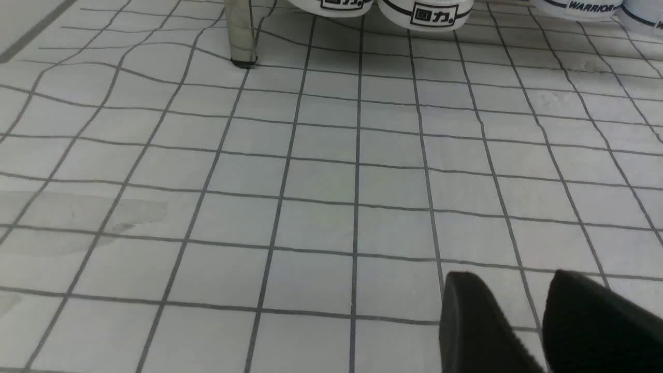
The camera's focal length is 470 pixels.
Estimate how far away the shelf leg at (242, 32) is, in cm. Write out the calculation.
True size ≈ 2.2 cm
Edge pixels: (228, 35), (254, 31)
Apparent size = √((254 − 228)² + (35 − 31)²) = 26 px
Depth = focal length × true size / apparent size = 470 × 2.2 / 26 = 39.8 cm
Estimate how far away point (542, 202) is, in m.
0.313
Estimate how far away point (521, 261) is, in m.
0.275
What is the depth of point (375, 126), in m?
0.358
